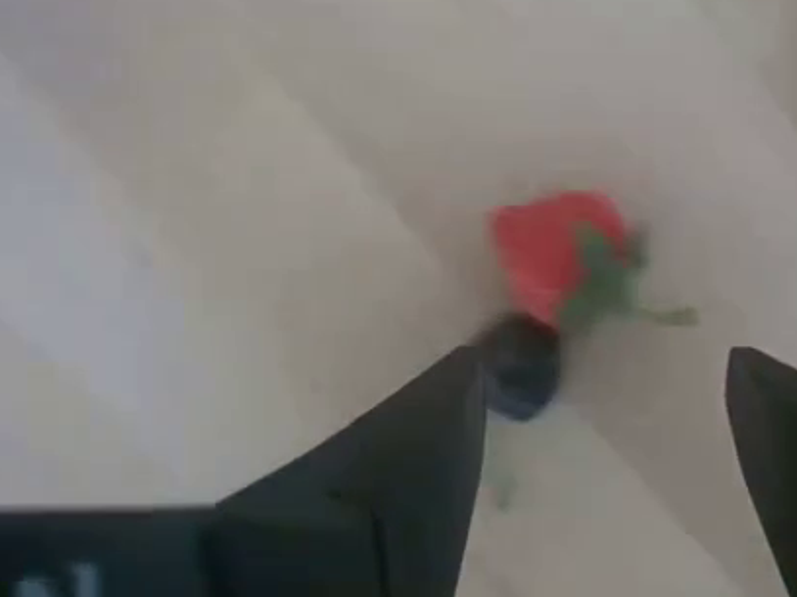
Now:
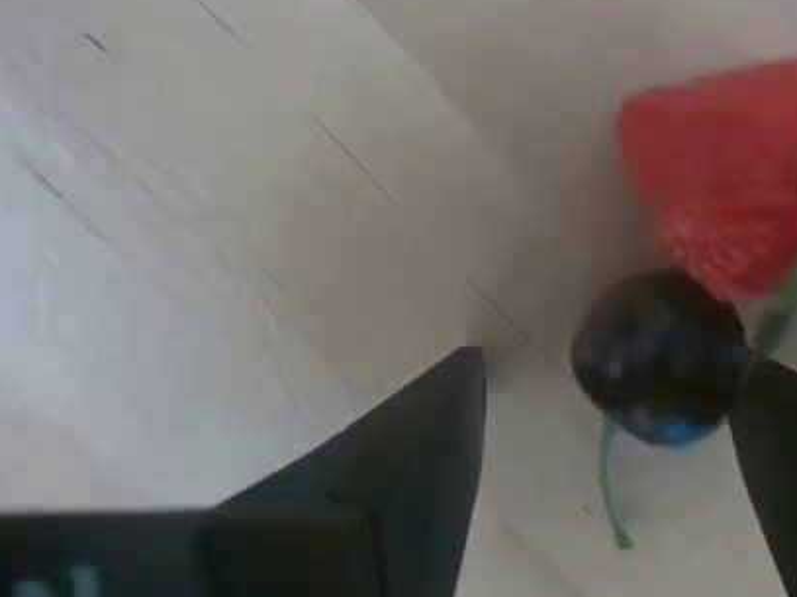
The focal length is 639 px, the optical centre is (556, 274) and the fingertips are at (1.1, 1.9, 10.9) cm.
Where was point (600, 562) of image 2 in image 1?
[488, 521]
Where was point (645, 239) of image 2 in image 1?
[512, 295]
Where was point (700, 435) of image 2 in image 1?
[539, 412]
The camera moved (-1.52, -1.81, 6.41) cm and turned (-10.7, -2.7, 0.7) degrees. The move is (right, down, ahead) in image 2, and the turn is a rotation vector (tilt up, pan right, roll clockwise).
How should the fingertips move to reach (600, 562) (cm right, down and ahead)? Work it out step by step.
Match in image 1: (488, 521)
Lens distortion: small
Corrected for the turn = (488, 521) rotated by (10.7, 2.7, -0.7) degrees = (523, 392)
Shift in y = 392 − 562 = -170 px
Pixels from centre = 392 − 274 = 118 px
Depth = (focal length × move down − pixels from centre × move ahead) / shift = (639 × (-1.81) − 118 × 6.41) / (-170) = (-1156.59 − 756.38) / (-170) = -1912.97 / (-170) = 11.3 cm
Right of the camera = (x − centre x) × depth / focal length = (600 − 556) × 11.3 / 639 = 0.8 cm
Down from the camera = (y − centre y) × depth / focal length = (562 − 274) × 11.3 / 639 = 5.1 cm
From the fingertips = (right, down, depth) − fingertips = (0.8, 5.1, 11.3) − (1.1, 1.9, 10.9) = (-0.3, 3.2, 0.4) cm
Between the fingers? no
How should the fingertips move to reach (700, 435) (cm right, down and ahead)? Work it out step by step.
Match in image 1: (539, 412)
Lens distortion: small
Corrected for the turn = (539, 412) rotated by (10.7, 2.7, -0.7) degrees = (570, 291)
Shift in y = 291 − 435 = -144 px
Pixels from centre = 291 − 274 = 17 px
Depth = (focal length × move down − pixels from centre × move ahead) / shift = (639 × (-1.81) − 17 × 6.41) / (-144) = (-1156.59 − 108.97) / (-144) = -1265.56 / (-144) = 8.8 cm
Right of the camera = (x − centre x) × depth / focal length = (700 − 556) × 8.8 / 639 = 2.0 cm
Down from the camera = (y − centre y) × depth / focal length = (435 − 274) × 8.8 / 639 = 2.2 cm
From the fingertips = (right, down, depth) − fingertips = (2.0, 2.2, 8.8) − (1.1, 1.9, 10.9) = (0.9, 0.3, -2.1) cm
Between the fingers? yes
